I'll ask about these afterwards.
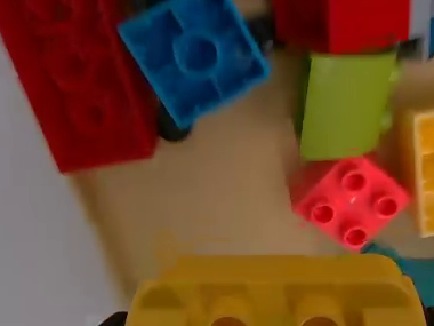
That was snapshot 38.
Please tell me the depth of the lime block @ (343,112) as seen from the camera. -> 5.4in
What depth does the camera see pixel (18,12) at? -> 5.4in
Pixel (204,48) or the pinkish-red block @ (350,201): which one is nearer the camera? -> pixel (204,48)
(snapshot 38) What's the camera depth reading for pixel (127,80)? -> 5.6in
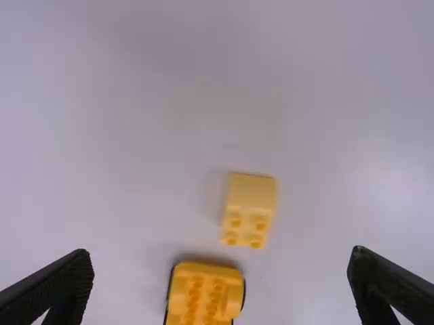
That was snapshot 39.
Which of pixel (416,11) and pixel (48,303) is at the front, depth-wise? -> pixel (48,303)
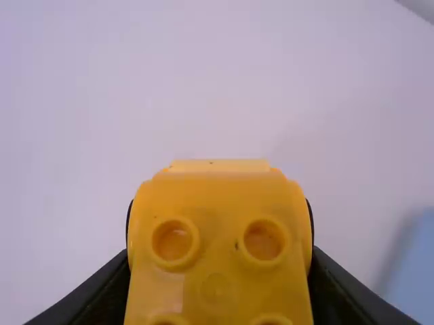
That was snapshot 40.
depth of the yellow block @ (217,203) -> 2.8in
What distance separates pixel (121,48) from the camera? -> 9.1in
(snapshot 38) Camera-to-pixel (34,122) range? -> 6.9in
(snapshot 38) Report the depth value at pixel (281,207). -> 7.2in
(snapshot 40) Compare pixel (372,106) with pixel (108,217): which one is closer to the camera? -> pixel (108,217)
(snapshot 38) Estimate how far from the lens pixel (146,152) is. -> 6.1in
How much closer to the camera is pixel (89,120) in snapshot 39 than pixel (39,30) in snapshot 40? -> 2.6in
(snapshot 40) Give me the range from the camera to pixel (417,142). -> 9.5in
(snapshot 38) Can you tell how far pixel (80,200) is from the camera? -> 7.4in
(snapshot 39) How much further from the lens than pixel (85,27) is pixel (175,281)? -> 2.2in
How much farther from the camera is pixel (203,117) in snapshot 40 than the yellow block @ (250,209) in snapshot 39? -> 2.1in
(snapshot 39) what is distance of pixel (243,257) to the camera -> 8.4in
